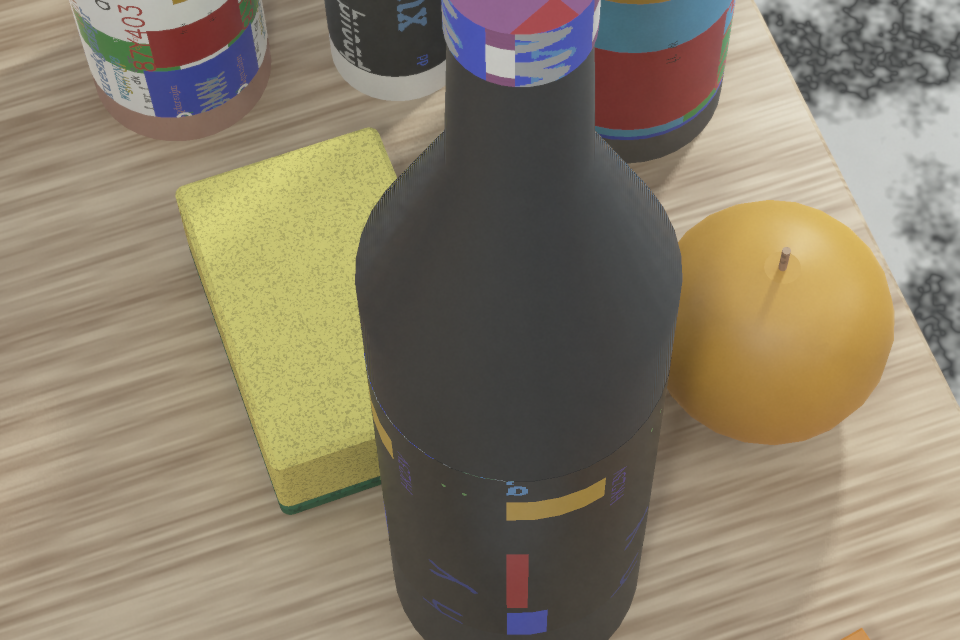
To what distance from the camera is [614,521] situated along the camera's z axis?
1.833 feet

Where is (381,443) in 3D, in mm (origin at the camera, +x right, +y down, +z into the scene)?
(-25, 32, 547)

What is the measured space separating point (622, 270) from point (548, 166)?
4.6 centimetres

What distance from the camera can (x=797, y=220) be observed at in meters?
0.64

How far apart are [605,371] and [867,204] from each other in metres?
1.06

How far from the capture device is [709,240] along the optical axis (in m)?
0.64

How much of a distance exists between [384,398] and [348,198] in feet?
0.58

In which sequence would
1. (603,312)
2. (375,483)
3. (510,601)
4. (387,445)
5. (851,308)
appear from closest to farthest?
(603,312) → (387,445) → (510,601) → (851,308) → (375,483)

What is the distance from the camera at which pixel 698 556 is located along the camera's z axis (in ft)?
2.17

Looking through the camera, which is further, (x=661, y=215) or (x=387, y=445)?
(x=387, y=445)

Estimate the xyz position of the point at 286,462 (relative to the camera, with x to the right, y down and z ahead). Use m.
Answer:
(-0.058, 0.042, 0.637)

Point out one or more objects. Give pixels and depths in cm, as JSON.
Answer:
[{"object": "bottle", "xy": [518, 340], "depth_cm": 46.5}]

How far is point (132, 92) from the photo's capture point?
0.71 metres

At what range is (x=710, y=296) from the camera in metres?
0.63

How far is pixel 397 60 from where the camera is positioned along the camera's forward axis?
0.72 meters

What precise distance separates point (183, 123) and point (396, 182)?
0.819 feet

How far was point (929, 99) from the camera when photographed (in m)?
1.55

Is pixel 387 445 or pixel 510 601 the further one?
pixel 510 601
